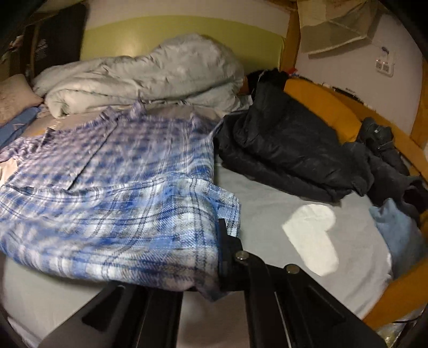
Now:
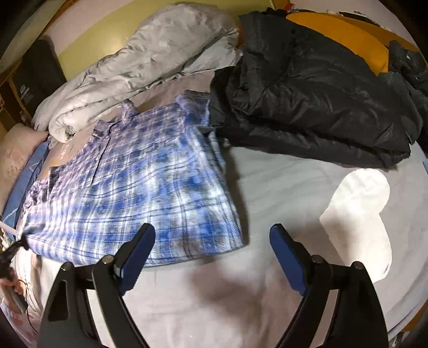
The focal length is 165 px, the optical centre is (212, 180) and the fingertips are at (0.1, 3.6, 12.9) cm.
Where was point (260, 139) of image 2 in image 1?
[246, 164]
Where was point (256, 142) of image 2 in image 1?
[243, 166]
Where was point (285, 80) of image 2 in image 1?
[273, 132]
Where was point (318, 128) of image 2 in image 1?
[285, 165]
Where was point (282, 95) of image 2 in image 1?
[268, 140]
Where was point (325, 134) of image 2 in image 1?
[290, 171]
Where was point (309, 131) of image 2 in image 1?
[279, 167]
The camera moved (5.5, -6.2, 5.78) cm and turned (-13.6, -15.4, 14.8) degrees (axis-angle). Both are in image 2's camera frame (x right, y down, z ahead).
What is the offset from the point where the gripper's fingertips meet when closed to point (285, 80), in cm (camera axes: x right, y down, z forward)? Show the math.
Match in image 1: (273, 132)
Lens distortion: too large to triangulate
Depth ~ 14.2 cm
Right of the camera ~ 8.0 cm
Down from the camera ~ -10.9 cm
Offset = (right, down, depth) - fingertips = (8.0, -10.9, 14.2) - (0.1, 3.6, 12.9) = (7.9, -14.5, 1.3) cm
Between the fingers? no
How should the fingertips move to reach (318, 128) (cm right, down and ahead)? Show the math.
Match in image 1: (285, 165)
Lens distortion: too large to triangulate
Depth ~ 13.9 cm
Right of the camera ~ 11.0 cm
Down from the camera ~ -5.5 cm
Offset = (right, down, depth) - fingertips = (11.0, -5.5, 13.9) - (0.1, 3.6, 12.9) = (10.9, -9.1, 1.0) cm
Between the fingers? no
